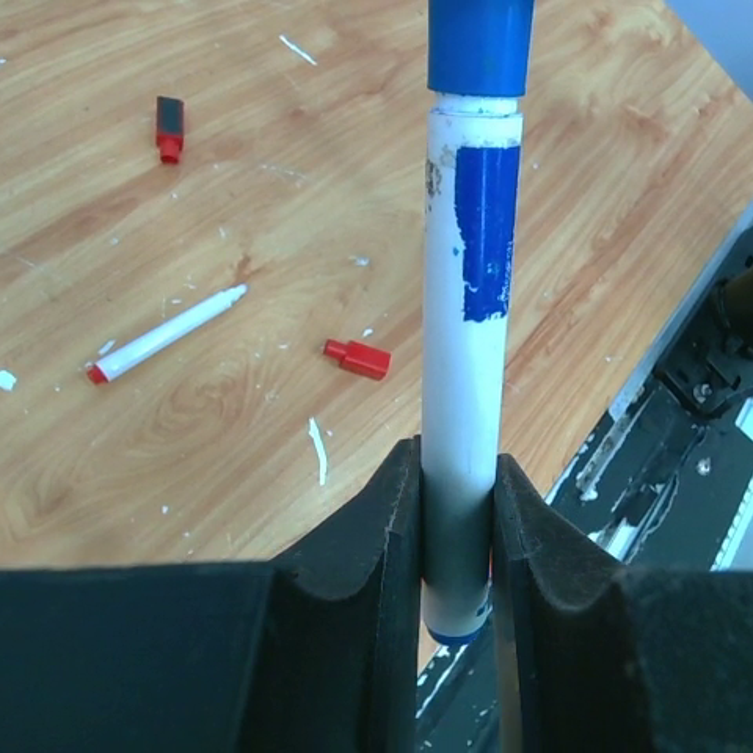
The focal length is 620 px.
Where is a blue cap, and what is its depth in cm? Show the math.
Location: (477, 38)
Endpoints: (429, 48), (529, 48)
Size in the image = 529 - 429 = 100 px
True size ≈ 1.5 cm
Depth = focal length · true size / size in the image = 620 · 1.5 / 100 = 9.3 cm
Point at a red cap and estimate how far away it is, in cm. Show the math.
Location: (363, 360)
Endpoints: (324, 347), (388, 368)
Size in the image = √((388 - 324)² + (368 - 347)²) = 67 px
True size ≈ 3.4 cm
Depth = focal length · true size / size in the image = 620 · 3.4 / 67 = 31.5 cm
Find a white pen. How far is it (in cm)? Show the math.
Location: (198, 314)
Endpoints: (91, 379), (246, 286)
Size in the image = √((246 - 91)² + (379 - 286)²) = 181 px
True size ≈ 8.2 cm
Depth = focal length · true size / size in the image = 620 · 8.2 / 181 = 28.1 cm
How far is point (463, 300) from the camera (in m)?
0.10
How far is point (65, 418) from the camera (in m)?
0.26
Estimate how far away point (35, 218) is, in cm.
27.9
